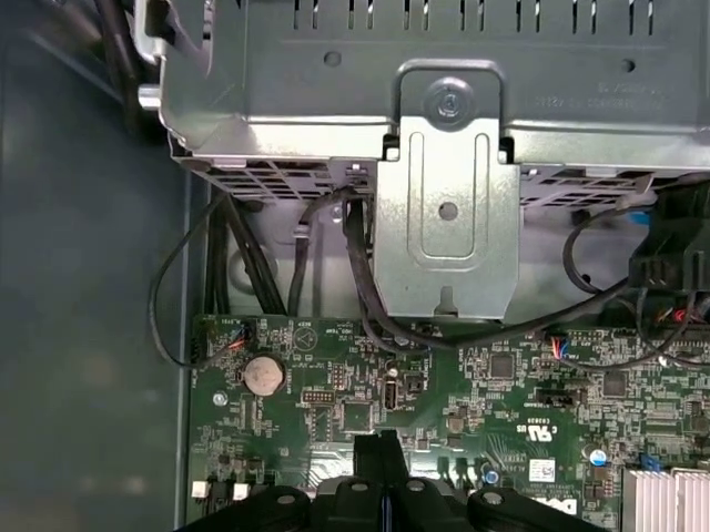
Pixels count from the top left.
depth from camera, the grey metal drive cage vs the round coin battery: closer
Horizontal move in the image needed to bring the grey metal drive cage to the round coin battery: left.
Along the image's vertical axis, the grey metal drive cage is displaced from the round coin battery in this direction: up.
